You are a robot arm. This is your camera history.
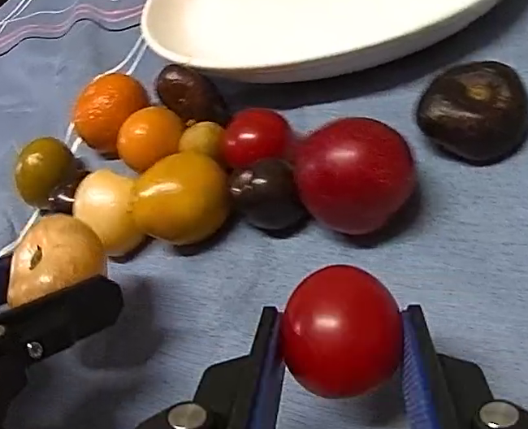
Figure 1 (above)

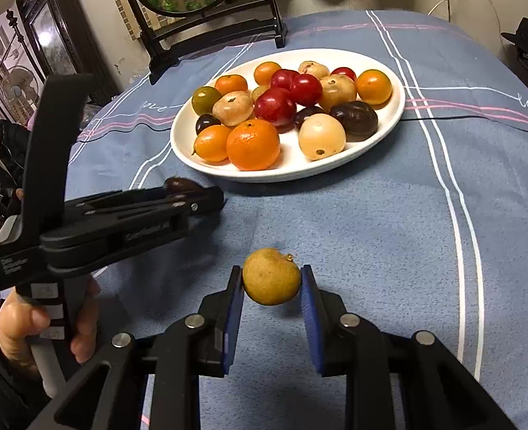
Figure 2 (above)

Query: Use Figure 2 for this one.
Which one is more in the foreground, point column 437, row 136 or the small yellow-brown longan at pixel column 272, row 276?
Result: the small yellow-brown longan at pixel column 272, row 276
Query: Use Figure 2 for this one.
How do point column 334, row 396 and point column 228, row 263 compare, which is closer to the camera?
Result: point column 334, row 396
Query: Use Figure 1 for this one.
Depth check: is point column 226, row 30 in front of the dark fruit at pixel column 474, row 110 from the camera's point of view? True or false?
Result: false
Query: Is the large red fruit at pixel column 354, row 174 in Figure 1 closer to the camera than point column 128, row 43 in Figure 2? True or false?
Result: true
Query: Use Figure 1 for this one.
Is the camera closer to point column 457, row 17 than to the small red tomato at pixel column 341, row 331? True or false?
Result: false
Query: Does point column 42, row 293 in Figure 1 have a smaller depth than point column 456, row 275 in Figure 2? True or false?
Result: false
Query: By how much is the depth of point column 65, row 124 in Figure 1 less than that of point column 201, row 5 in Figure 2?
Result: 11 cm
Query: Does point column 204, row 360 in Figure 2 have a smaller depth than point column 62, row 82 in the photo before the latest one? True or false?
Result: true
